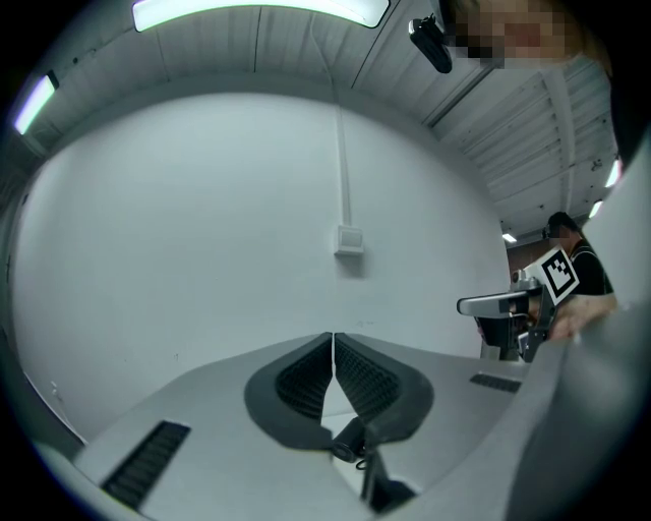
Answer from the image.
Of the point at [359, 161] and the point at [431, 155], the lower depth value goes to the point at [359, 161].
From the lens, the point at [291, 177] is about 48.9 cm away.
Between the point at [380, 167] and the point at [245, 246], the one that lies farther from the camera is the point at [380, 167].
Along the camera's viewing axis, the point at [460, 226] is 78.2 cm out.
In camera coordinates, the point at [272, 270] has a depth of 41.8 cm.
